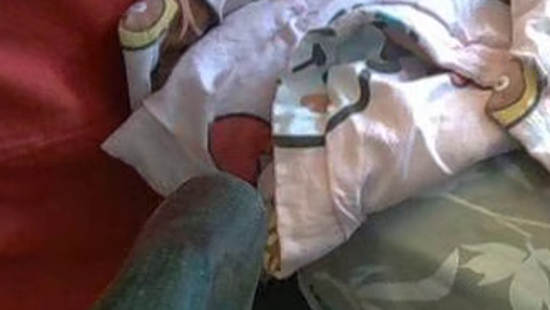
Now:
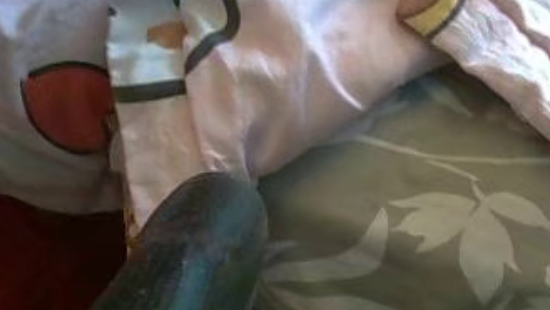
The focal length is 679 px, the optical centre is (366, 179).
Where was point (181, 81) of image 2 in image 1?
[322, 136]
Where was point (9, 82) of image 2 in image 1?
[201, 123]
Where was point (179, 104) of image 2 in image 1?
[319, 153]
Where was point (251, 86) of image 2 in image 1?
[372, 147]
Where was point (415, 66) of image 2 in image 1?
[494, 147]
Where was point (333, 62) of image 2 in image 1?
[433, 137]
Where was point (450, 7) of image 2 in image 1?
[526, 107]
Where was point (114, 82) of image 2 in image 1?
[274, 132]
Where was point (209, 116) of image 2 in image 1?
[339, 164]
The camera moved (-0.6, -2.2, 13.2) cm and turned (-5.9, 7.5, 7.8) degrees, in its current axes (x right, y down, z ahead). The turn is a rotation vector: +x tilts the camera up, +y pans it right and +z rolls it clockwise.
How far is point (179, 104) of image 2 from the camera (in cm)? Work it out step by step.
Same point in image 1: (319, 153)
Lens distortion: small
With the camera's turn undone = (319, 153) rotated by (5.9, -7.5, -7.8) degrees = (220, 94)
Disparity in x = 220 - 179 = 41 px
Pixels from centre = 220 - 366 = -146 px
Depth = (focal length · move right - pixels from centre · move ahead) / disparity = (679 · (-0.6) - (-146) · 13.2) / 41 = (-407.4 - (-1927.2)) / 41 = 1519.8 / 41 = 37.1 cm
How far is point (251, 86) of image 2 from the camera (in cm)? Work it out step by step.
Same point in image 1: (372, 147)
Lens distortion: small
With the camera's turn undone = (372, 147) rotated by (5.9, -7.5, -7.8) degrees = (273, 82)
Disparity in x = 273 - 251 = 22 px
Pixels from centre = 273 - 366 = -93 px
Depth = (focal length · move right - pixels from centre · move ahead) / disparity = (679 · (-0.6) - (-93) · 13.2) / 22 = (-407.4 - (-1227.6)) / 22 = 820.2 / 22 = 37.3 cm
